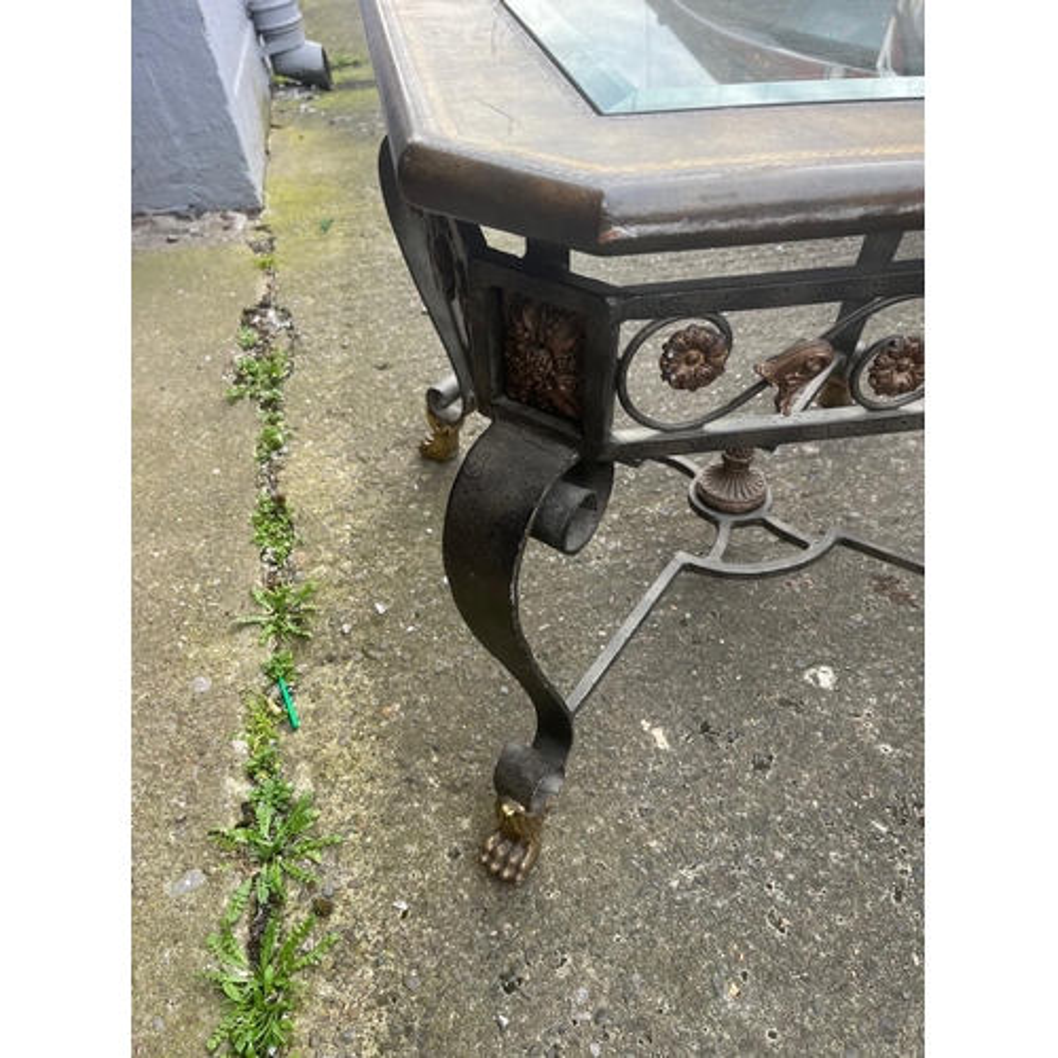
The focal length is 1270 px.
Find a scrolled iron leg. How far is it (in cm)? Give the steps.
Position in the image: (487, 604)
Edge pixels: (517, 426), (521, 879)
Apparent size = √((521 - 517)² + (879 - 426)²) = 453 px
Actual size ≈ 37.4 cm
Depth = focal length · actual size / apparent size = 1270 · 37.4 / 453 = 104.9 cm
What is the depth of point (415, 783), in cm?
130.8
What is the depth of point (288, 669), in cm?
142.1
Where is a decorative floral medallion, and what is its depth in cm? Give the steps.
Position in the image: (544, 354)
Edge pixels: (525, 297), (566, 417)
Apparent size = √((566 - 525)² + (417 - 297)²) = 127 px
Actual size ≈ 9.9 cm
Depth = focal length · actual size / apparent size = 1270 · 9.9 / 127 = 99.0 cm
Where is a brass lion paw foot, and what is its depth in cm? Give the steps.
Position in the image: (513, 841)
Edge pixels: (506, 881), (519, 805)
Apparent size = √((519 - 506)² + (881 - 805)²) = 77 px
Actual size ≈ 7.3 cm
Depth = focal length · actual size / apparent size = 1270 · 7.3 / 77 = 120.4 cm
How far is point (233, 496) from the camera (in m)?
1.666
